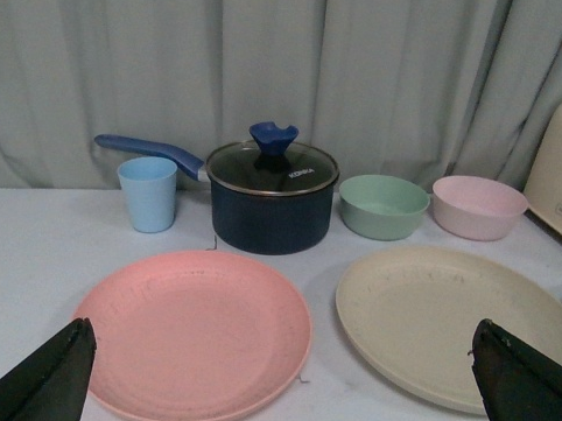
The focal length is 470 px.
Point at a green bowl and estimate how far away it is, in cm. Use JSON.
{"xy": [397, 205], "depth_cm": 66.3}
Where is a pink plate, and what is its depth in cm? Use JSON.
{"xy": [204, 331], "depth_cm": 46.0}
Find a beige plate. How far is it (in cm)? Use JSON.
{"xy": [412, 304], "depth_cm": 49.0}
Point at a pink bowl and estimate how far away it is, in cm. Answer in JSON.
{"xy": [477, 197], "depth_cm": 67.4}
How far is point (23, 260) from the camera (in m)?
0.571
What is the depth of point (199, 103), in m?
0.631
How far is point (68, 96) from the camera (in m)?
0.622
